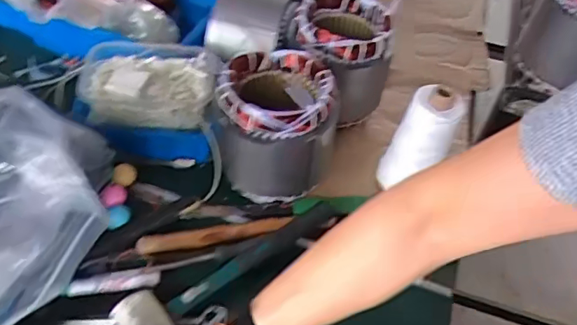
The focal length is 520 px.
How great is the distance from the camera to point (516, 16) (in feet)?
3.331

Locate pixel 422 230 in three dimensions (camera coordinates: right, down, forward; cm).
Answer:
(9.7, 4.9, 37.6)

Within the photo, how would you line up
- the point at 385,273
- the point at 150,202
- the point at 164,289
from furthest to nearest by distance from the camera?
the point at 150,202 > the point at 164,289 > the point at 385,273

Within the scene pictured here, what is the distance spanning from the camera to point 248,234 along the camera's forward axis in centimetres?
65.9

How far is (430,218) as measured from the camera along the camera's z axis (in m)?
0.374

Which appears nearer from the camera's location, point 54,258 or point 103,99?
point 54,258

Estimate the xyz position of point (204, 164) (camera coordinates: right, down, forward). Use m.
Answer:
(-0.118, 0.003, 0.738)

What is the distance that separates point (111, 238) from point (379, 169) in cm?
37.7

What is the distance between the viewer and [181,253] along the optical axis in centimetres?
64.6

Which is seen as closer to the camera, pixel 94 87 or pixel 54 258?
pixel 54 258

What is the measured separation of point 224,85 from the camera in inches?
24.00

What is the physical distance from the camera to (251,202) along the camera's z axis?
70.5 centimetres

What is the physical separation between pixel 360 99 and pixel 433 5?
1.321 feet

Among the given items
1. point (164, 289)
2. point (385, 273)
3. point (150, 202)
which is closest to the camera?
point (385, 273)

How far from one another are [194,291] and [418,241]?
11.83 inches

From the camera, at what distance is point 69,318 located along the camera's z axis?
0.586 m

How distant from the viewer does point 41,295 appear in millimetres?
499

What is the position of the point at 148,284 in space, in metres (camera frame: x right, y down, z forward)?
(-0.164, 0.142, 0.612)

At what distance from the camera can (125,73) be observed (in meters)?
0.683

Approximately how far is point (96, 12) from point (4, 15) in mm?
205

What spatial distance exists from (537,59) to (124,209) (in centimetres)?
65.3

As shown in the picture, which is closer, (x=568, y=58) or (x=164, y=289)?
(x=164, y=289)

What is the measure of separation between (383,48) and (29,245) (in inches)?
19.36
